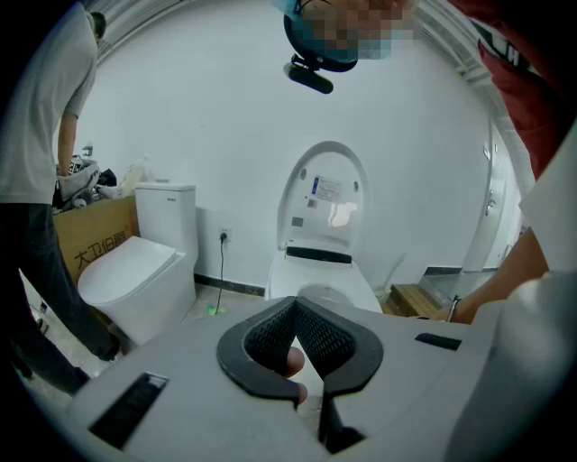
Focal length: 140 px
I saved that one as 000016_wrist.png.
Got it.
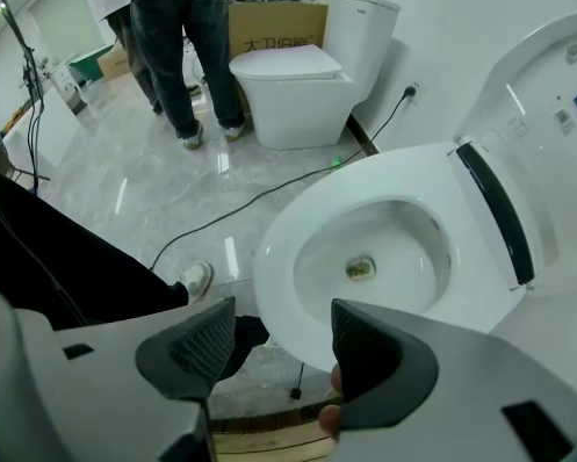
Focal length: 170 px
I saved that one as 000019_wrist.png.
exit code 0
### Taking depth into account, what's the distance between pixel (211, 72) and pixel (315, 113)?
Around 46.5 cm

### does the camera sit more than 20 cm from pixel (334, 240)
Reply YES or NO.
YES

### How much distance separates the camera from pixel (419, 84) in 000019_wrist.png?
Around 41.7 cm

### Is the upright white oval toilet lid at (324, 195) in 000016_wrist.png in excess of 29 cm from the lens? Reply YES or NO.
YES

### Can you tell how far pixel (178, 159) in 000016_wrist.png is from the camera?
Around 60.3 cm

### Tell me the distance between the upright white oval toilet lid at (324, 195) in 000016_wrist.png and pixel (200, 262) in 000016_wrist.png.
Around 87.8 cm

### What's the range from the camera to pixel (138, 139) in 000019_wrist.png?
Around 84.8 cm

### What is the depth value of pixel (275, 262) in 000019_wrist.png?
Around 26.3 cm

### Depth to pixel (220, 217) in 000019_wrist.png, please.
Around 70.4 cm

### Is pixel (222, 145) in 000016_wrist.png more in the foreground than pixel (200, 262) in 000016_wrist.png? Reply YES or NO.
YES

